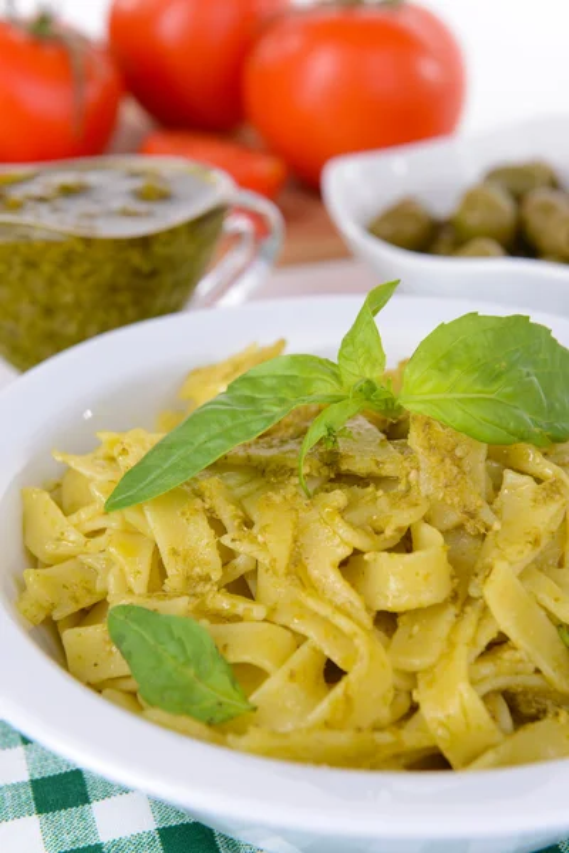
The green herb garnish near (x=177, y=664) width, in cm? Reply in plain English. I'd say 2.0 cm.
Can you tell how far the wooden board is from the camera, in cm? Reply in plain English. 64.8 cm or so.
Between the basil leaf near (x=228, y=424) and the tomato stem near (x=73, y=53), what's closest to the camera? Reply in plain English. The basil leaf, by the look of it.
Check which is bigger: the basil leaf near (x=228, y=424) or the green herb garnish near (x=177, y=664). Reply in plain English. That would be the basil leaf.
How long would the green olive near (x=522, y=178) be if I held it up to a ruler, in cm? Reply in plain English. I'd guess 2.3 cm.
